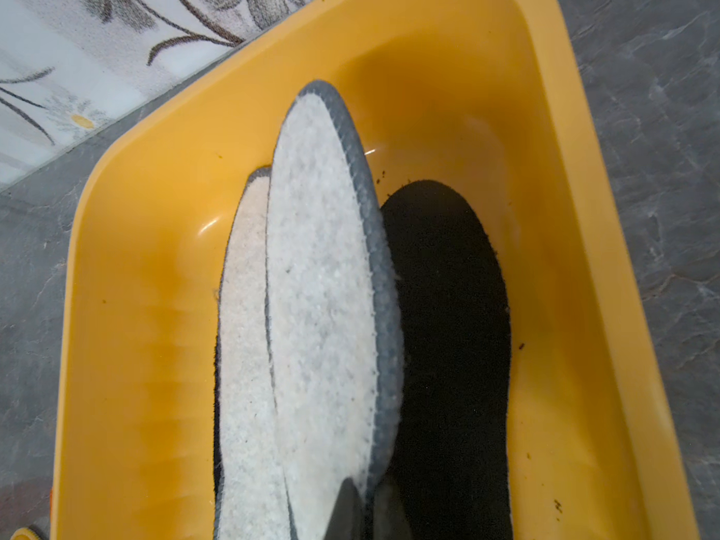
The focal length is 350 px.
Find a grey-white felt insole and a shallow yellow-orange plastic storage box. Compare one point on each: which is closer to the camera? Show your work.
Grey-white felt insole: pixel (336, 346), depth ≈ 10.0 cm
Shallow yellow-orange plastic storage box: pixel (454, 76), depth ≈ 14.4 cm
Compare the depths: 10.0 < 14.4
Closer to the camera: grey-white felt insole
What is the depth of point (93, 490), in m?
0.184
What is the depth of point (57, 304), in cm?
36.0
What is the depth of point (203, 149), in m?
0.187
